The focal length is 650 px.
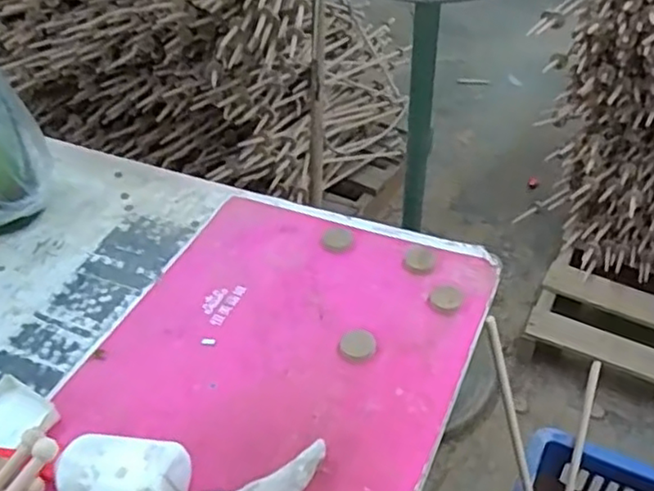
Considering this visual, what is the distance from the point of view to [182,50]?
122.9cm

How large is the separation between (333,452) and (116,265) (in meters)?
0.347

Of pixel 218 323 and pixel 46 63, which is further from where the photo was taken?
pixel 46 63

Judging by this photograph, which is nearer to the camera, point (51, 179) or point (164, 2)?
point (51, 179)

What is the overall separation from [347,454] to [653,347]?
1.105 metres

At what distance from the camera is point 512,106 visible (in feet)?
6.930

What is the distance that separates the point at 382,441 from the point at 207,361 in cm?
19.0

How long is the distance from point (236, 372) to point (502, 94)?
177.5 centimetres

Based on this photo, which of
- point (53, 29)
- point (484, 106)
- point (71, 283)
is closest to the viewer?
point (71, 283)

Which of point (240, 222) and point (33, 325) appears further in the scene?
point (240, 222)

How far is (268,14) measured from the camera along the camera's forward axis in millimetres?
1128

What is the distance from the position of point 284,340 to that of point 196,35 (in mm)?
756

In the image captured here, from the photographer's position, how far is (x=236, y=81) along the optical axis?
1276mm

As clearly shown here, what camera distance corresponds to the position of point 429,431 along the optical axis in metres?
0.571

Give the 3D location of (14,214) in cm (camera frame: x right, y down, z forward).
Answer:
(-36.2, -3.6, 75.4)

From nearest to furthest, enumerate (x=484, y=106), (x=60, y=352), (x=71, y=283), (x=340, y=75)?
(x=60, y=352) → (x=71, y=283) → (x=340, y=75) → (x=484, y=106)

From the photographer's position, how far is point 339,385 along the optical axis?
0.618m

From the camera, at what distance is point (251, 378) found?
2.035ft

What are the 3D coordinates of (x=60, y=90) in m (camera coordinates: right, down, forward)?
(-0.587, -0.341, 1.429)

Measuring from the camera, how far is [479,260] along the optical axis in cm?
71.2

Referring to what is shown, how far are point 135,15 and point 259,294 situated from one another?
2.497 feet

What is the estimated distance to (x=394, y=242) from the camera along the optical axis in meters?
0.747

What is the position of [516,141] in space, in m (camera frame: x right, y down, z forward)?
(0.592, -0.324, 1.997)
